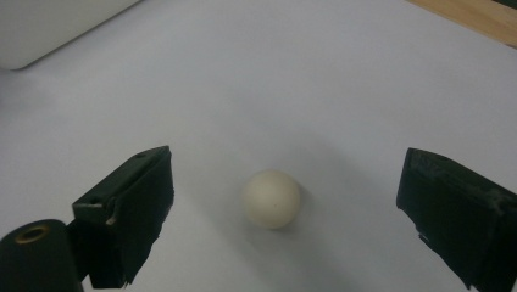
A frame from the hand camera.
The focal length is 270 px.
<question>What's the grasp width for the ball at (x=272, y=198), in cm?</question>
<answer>3.8 cm</answer>
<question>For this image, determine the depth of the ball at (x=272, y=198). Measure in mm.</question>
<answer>167 mm</answer>
